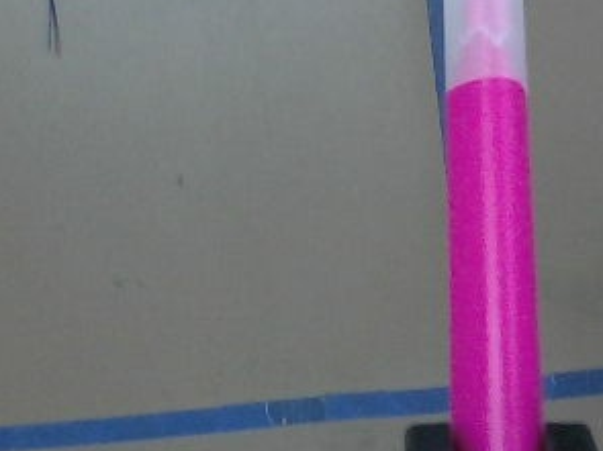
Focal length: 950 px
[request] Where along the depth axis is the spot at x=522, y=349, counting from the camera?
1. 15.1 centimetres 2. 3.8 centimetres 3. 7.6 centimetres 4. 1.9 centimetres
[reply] 1. 15.1 centimetres
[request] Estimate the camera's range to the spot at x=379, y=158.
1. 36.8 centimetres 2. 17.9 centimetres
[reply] 1. 36.8 centimetres
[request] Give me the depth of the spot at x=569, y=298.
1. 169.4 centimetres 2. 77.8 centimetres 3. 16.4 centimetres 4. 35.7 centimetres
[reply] 4. 35.7 centimetres
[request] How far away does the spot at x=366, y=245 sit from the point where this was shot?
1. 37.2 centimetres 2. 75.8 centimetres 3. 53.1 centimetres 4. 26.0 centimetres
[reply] 1. 37.2 centimetres
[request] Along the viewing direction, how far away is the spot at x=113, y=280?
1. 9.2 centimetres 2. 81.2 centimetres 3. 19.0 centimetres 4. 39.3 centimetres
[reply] 4. 39.3 centimetres
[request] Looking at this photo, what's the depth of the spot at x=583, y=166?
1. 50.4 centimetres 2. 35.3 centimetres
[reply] 2. 35.3 centimetres
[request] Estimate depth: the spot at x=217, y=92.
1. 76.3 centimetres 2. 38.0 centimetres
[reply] 2. 38.0 centimetres
